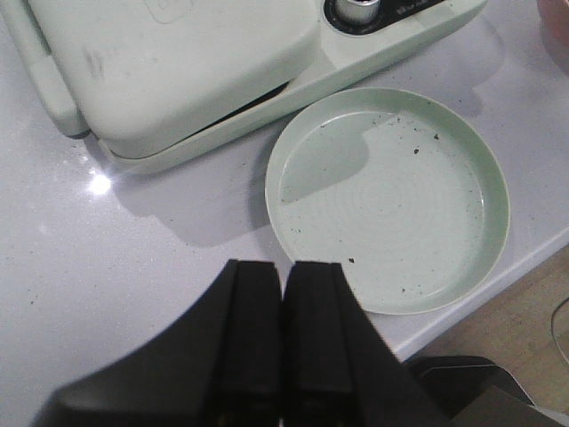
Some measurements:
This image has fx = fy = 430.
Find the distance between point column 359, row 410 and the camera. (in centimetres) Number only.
6.6
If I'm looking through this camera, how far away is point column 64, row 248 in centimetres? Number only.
32.6
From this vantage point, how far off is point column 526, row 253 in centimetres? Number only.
34.0
